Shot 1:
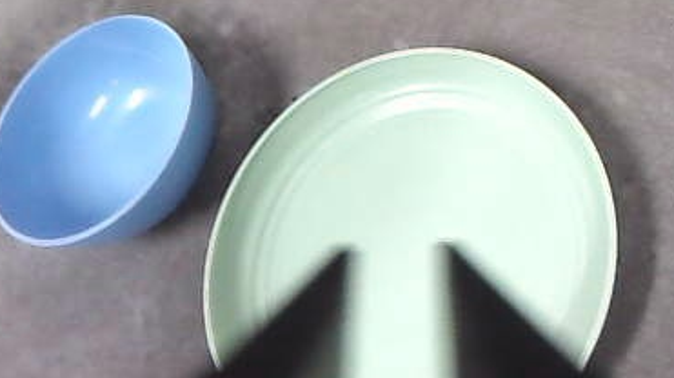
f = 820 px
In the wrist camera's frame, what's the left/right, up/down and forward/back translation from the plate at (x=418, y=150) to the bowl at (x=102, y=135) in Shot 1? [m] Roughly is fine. 0.19 left, 0.00 up, 0.08 forward
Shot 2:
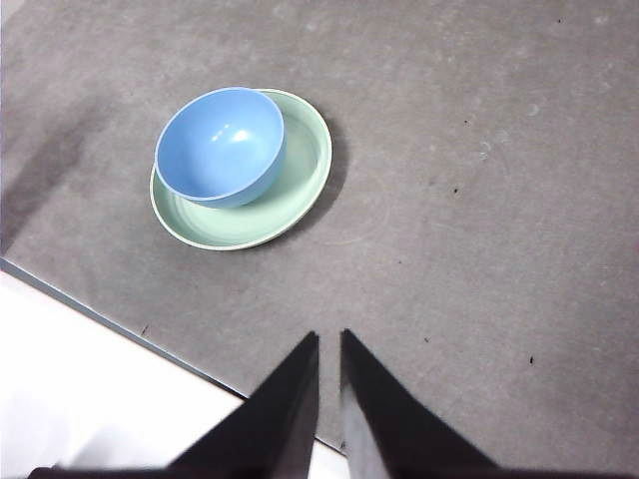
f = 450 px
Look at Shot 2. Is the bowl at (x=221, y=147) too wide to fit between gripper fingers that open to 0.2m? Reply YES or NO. NO
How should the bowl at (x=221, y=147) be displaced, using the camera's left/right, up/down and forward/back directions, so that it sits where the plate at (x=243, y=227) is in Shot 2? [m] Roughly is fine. 0.03 right, 0.09 down, 0.04 back
